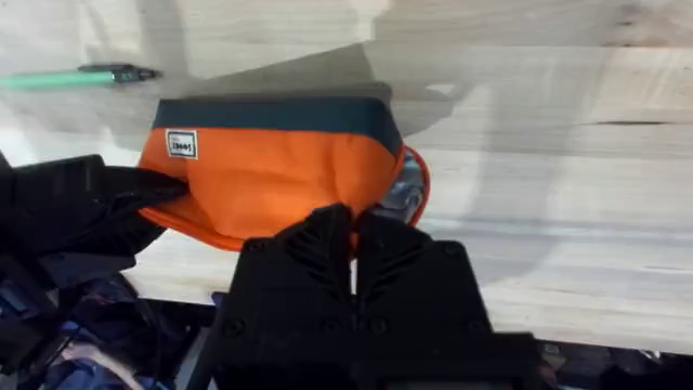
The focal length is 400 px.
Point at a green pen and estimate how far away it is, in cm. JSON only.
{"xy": [102, 74], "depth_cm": 31.7}
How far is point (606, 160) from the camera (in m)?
0.319
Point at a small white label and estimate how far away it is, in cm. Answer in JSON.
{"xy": [181, 139], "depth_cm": 29.5}
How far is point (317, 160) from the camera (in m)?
0.235
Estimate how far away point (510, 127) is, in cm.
30.9
